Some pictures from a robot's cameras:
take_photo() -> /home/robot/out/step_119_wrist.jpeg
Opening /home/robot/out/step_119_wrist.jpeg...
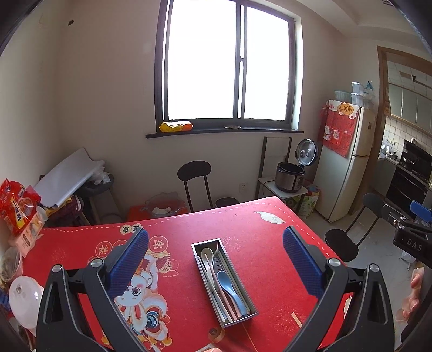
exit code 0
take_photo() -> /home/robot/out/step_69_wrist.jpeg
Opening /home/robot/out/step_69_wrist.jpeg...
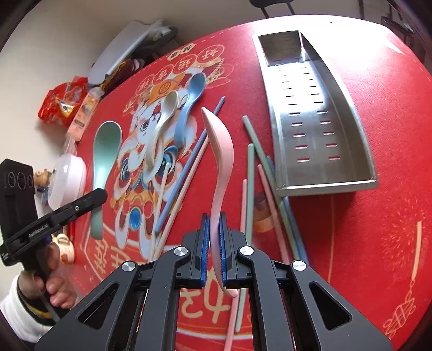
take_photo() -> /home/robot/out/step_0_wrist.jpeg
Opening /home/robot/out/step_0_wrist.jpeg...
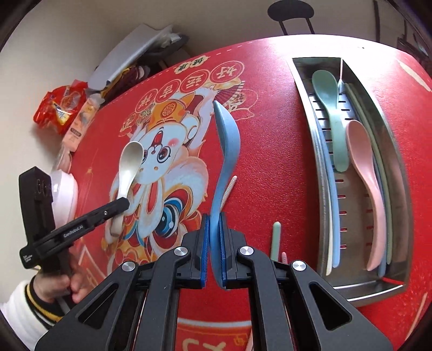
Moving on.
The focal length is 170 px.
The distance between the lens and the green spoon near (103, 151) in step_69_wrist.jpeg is 169 millimetres.
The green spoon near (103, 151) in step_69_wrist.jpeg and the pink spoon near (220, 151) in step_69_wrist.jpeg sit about 154 millimetres from each other.
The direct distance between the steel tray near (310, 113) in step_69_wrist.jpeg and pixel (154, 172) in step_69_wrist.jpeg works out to 248 millimetres.
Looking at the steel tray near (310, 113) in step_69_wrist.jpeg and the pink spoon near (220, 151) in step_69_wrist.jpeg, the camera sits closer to the pink spoon.
